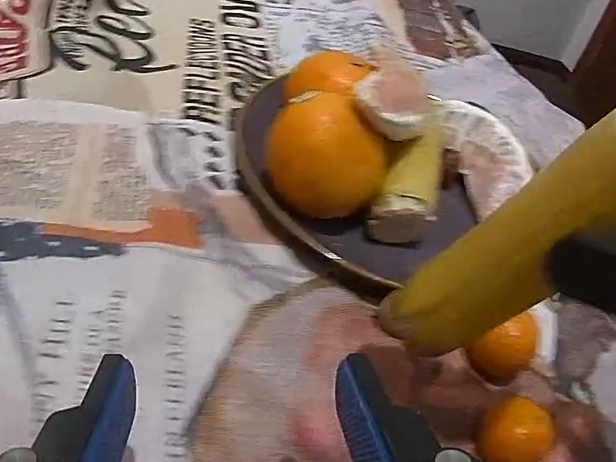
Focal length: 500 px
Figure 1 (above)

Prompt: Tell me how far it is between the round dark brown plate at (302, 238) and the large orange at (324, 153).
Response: 4.1 centimetres

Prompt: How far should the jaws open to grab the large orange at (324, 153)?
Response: 5.7 centimetres

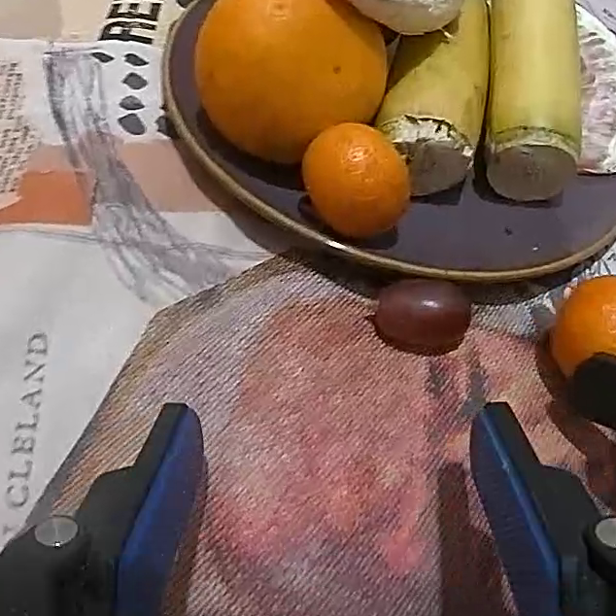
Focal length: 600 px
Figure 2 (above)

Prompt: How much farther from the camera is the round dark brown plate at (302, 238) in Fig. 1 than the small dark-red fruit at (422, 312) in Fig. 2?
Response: 7.1 centimetres

